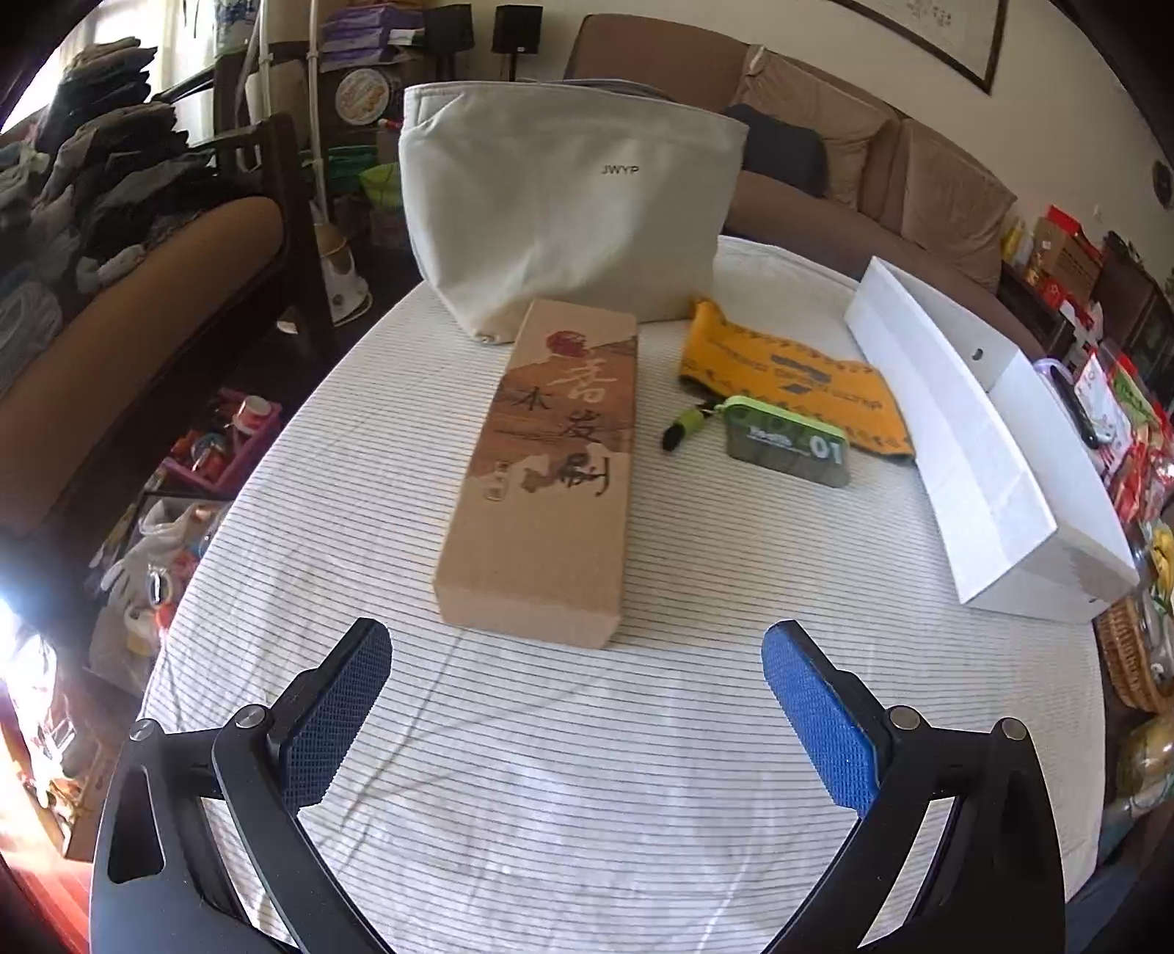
### In this image, is the tan box narrower than 0.038 m?
Options: No | Yes
No

### In this picture, how far from the camera is the tan box?
Options: 0.056 m | 0.107 m | 0.206 m | 0.395 m
0.206 m

